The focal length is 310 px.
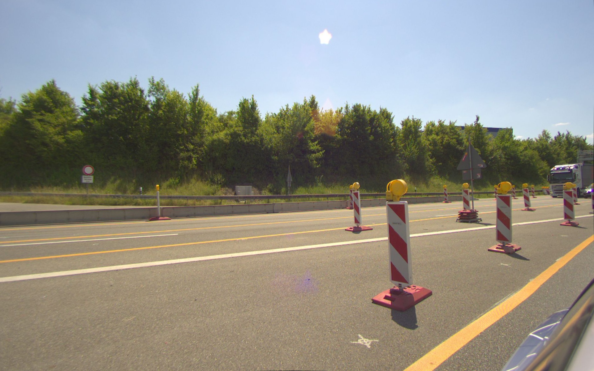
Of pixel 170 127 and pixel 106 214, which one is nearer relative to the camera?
pixel 106 214

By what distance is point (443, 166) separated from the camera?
4913 centimetres

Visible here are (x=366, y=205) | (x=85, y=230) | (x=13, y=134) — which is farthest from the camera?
(x=13, y=134)

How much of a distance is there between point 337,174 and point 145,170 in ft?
69.6

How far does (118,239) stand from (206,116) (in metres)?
28.6

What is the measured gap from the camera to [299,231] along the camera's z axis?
1008 cm

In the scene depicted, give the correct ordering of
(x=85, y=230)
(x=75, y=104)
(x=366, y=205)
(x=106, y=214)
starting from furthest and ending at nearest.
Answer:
(x=75, y=104) → (x=366, y=205) → (x=106, y=214) → (x=85, y=230)

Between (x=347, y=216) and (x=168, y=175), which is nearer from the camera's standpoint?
(x=347, y=216)

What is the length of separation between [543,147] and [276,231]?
259 ft

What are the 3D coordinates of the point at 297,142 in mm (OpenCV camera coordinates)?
(518, -4295, 35047)

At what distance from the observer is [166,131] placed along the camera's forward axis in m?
32.6

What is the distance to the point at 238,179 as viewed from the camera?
102ft

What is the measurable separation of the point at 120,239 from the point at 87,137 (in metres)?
28.7

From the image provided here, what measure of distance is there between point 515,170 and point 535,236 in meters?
58.8

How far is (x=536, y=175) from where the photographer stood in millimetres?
58696

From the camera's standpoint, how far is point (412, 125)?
154 feet

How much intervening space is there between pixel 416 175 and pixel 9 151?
47.0 meters

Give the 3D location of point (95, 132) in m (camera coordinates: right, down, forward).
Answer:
(-20.28, -4.92, 31.55)

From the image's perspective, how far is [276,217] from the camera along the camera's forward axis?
47.1ft

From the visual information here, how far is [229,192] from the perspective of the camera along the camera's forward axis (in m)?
28.9

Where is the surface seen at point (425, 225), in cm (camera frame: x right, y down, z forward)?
(469, 148, 1088)

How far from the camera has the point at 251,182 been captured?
103 feet

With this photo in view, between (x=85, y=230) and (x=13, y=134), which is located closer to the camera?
(x=85, y=230)
